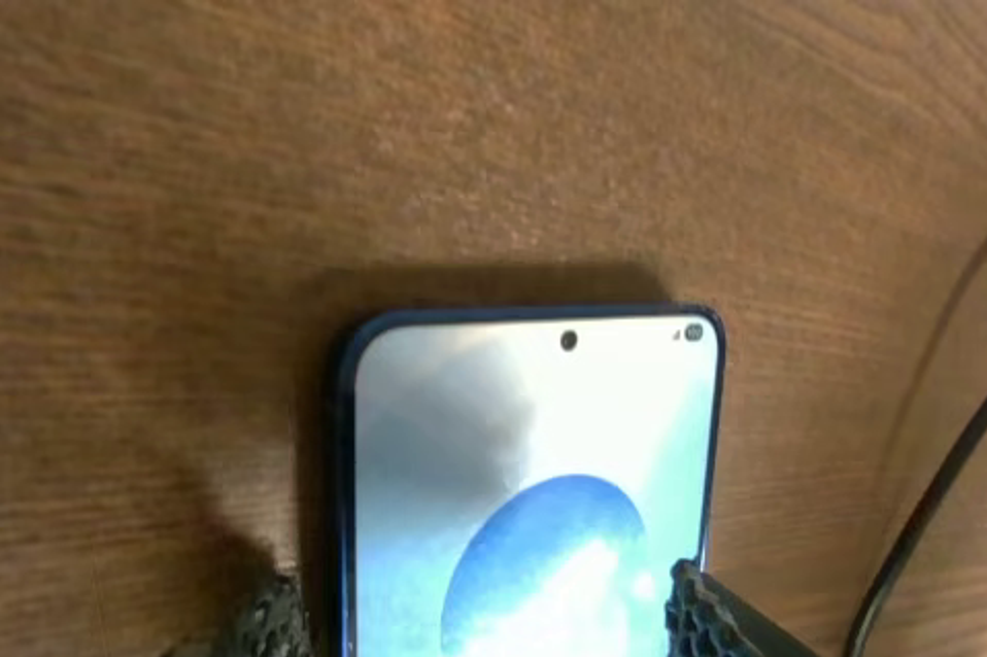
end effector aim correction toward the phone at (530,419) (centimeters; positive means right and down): [1, -2]
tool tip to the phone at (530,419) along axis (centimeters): 2
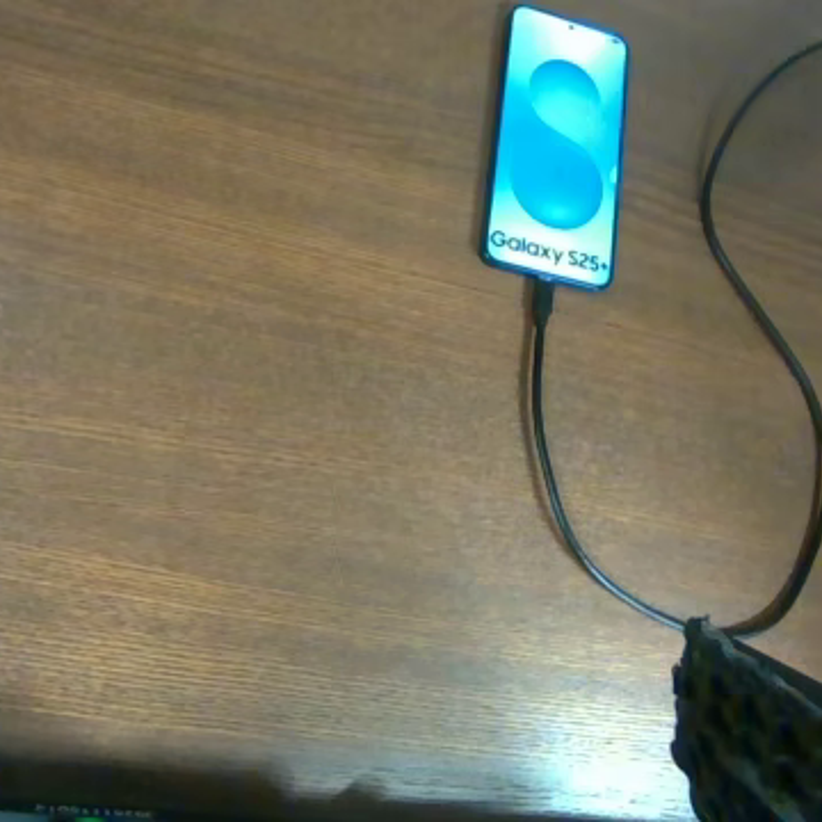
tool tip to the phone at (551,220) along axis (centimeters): 33
